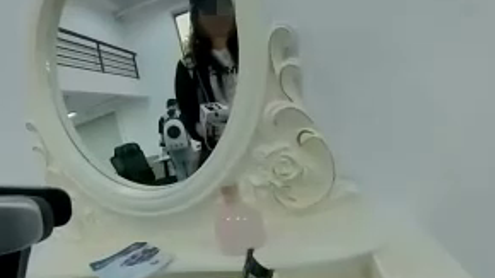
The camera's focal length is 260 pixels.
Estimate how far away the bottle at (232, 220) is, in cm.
39.0
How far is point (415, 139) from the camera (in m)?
0.391
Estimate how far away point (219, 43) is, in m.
0.440
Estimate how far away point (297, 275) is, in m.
0.318
